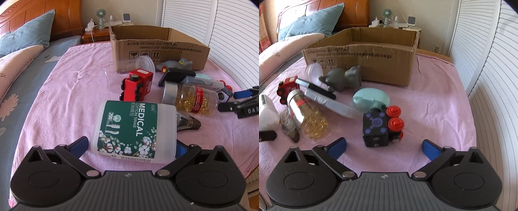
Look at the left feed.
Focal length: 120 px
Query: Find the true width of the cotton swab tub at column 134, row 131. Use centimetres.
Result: About 8 cm.
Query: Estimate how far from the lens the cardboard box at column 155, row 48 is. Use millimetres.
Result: About 224 mm.
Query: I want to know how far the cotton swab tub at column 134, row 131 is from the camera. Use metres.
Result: About 0.11 m.
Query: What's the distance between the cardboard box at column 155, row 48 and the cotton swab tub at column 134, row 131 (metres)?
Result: About 0.19 m.
